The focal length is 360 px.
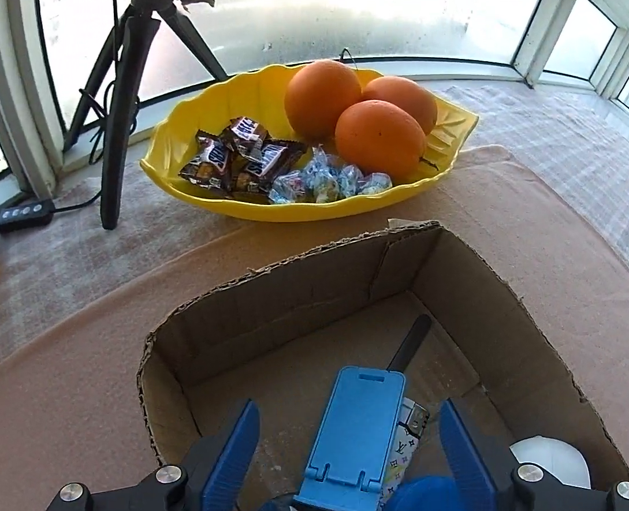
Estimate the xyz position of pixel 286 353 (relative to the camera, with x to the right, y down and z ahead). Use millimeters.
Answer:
(-16, 53, 188)

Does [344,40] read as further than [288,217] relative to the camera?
Yes

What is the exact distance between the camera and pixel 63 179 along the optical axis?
0.283m

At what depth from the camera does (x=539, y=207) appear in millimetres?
320

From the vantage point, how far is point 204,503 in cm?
6.1

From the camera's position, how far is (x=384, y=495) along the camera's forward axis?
13.3cm

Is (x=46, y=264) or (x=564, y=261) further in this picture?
(x=564, y=261)

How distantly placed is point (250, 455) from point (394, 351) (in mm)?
120

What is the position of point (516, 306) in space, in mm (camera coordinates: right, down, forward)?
(100, 23, 155)

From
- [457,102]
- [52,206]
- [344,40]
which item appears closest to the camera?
[52,206]

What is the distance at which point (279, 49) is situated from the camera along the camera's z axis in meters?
0.381

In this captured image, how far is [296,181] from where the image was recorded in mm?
254

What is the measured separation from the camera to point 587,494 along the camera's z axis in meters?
0.051

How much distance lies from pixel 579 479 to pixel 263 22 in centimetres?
47.6

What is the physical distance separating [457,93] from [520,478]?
1.846 feet

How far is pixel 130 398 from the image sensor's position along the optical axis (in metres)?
0.168

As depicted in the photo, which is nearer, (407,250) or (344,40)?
(407,250)

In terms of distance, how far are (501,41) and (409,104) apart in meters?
0.526

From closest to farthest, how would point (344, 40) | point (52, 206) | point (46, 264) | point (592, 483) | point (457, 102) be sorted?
point (592, 483), point (46, 264), point (52, 206), point (344, 40), point (457, 102)

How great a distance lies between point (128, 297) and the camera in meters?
0.210

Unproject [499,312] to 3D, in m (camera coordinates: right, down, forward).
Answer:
(0.096, 0.027, 0.165)

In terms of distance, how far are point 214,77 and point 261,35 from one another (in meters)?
0.083

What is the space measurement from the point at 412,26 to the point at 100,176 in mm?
472
